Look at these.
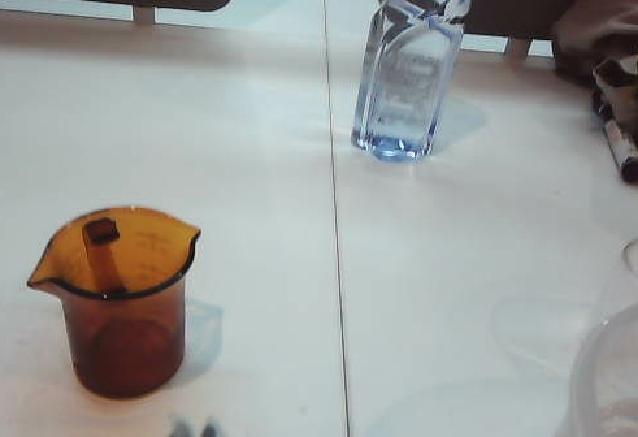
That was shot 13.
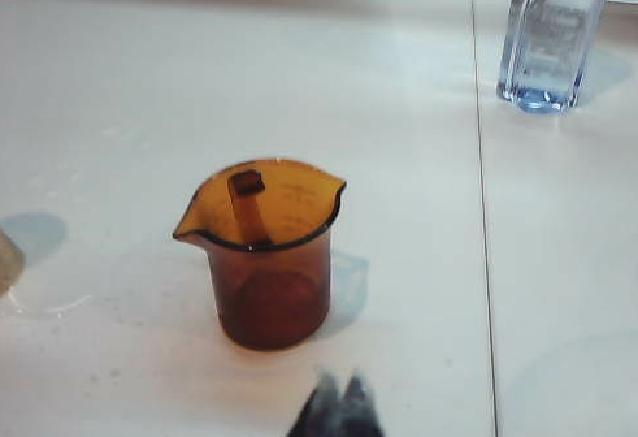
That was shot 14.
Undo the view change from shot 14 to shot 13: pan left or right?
left
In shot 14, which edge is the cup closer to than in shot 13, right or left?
right
